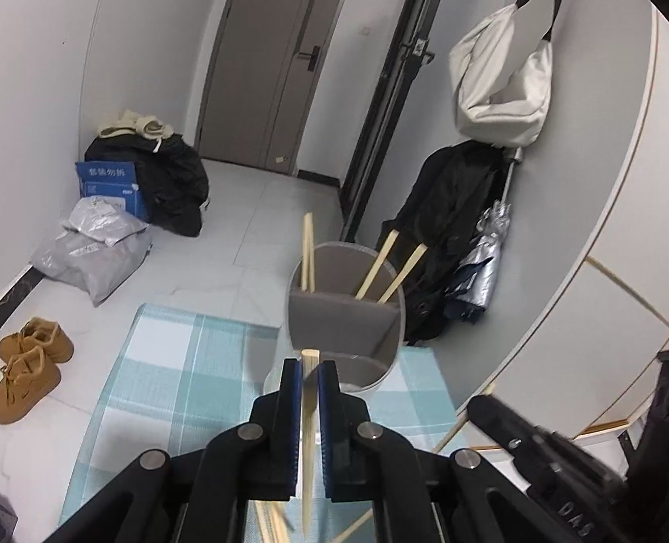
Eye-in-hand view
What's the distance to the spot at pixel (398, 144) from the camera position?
The camera sees the spot at pixel (398, 144) at a depth of 118.6 cm.
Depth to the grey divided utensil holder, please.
In this image, the depth of the grey divided utensil holder is roughly 29.8 cm.
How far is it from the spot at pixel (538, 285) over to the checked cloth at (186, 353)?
A string stretched from the spot at pixel (538, 285) to the checked cloth at (186, 353) would measure 52.2 cm.
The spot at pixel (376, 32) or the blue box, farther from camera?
Comparing the blue box and the spot at pixel (376, 32), the more distant object is the spot at pixel (376, 32).
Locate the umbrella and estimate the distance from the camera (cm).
(481, 272), 50.6 cm
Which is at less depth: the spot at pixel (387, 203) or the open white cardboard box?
I can't tell, because I don't see any open white cardboard box.
